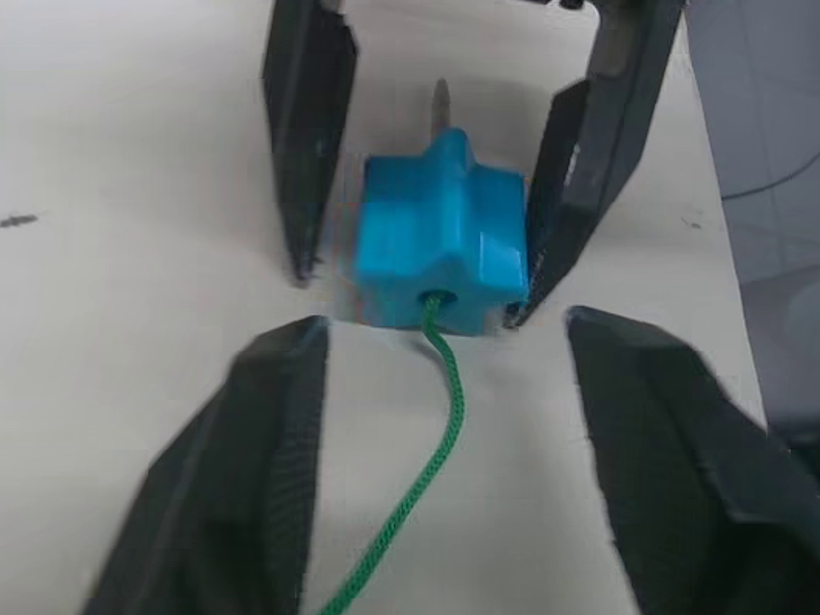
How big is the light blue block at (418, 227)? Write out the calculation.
True size ≈ 3.2 cm
Edge pixels: (358, 222), (525, 237)
Size in the image = √((525 − 358)² + (237 − 222)²) = 168 px
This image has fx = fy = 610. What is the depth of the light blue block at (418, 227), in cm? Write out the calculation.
Depth = focal length × true size / size in the image = 610 × 3.2 / 168 = 11.6 cm
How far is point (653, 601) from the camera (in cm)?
6.9
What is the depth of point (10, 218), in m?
0.132
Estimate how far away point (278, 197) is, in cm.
12.0
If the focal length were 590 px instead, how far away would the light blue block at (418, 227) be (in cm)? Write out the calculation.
Depth = focal length × true size / size in the image = 590 × 3.2 / 168 = 11.2 cm
